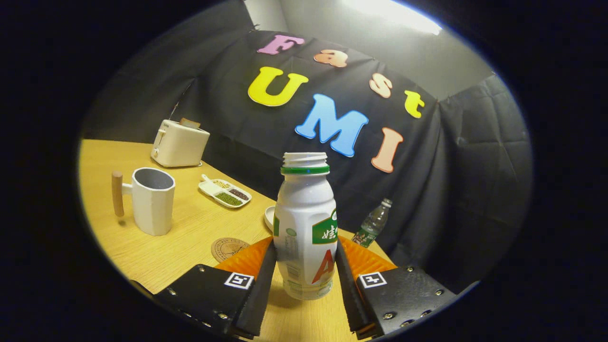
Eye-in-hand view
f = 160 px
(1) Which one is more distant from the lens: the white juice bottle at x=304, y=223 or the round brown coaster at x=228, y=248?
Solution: The round brown coaster.
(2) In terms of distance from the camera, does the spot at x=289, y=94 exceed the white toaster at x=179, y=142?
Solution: Yes.
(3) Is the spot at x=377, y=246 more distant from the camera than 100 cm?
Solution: No.
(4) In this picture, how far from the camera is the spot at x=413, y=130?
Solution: 0.729 m.
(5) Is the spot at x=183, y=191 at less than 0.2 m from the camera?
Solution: No.
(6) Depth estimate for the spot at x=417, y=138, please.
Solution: 0.733 m.
